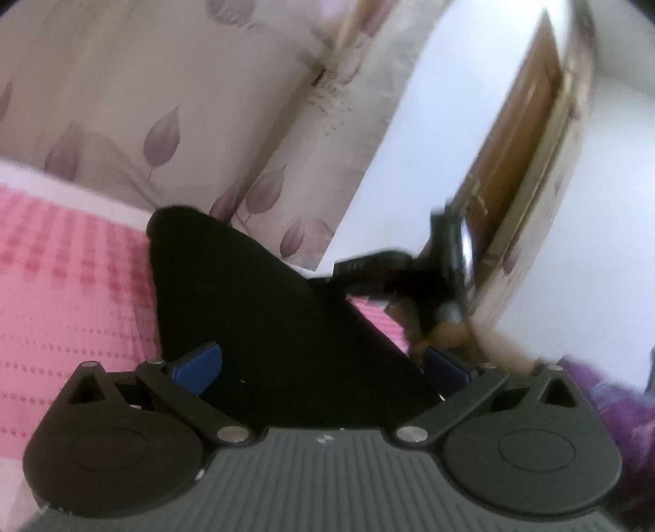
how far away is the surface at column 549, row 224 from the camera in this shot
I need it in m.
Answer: About 1.234 metres.
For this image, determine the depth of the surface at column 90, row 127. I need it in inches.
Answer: It's roughly 11.0 inches from the lens.
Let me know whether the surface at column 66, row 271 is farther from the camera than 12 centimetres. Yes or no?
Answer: Yes
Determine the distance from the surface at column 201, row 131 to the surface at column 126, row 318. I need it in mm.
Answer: 313 millimetres
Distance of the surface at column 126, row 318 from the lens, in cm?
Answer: It's 18.4 centimetres away.
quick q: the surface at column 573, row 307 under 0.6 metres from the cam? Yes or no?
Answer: No
